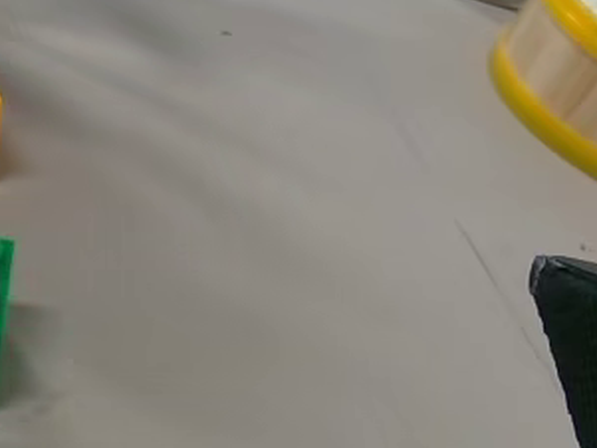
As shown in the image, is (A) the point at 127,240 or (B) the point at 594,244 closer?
(A) the point at 127,240

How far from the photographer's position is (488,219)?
0.37m

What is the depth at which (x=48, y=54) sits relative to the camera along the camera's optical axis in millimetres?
318

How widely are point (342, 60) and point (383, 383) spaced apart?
20.5cm

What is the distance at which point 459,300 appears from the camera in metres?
0.32

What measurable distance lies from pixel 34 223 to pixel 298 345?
0.10m

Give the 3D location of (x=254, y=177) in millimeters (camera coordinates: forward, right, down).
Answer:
(318, -18, -19)

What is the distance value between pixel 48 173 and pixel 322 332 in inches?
4.32

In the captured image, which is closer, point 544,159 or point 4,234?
point 4,234

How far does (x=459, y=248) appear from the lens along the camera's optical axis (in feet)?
1.12

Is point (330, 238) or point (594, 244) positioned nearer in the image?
point (330, 238)

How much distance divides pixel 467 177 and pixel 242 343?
0.18 m

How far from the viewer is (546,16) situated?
453 mm

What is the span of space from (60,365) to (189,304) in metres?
0.05

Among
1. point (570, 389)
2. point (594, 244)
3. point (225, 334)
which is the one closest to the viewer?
point (570, 389)

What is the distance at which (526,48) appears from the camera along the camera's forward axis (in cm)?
46.3

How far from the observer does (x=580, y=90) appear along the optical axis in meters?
0.44

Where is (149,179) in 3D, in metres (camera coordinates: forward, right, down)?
(0.290, -0.055, -0.017)

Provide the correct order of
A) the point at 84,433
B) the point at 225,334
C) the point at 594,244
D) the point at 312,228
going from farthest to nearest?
the point at 594,244 → the point at 312,228 → the point at 225,334 → the point at 84,433

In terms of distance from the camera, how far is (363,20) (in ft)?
1.52

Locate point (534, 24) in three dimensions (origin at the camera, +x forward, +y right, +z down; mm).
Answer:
(462, 131, -113)

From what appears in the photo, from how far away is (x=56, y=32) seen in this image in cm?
33.0

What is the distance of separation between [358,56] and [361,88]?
3.0 cm
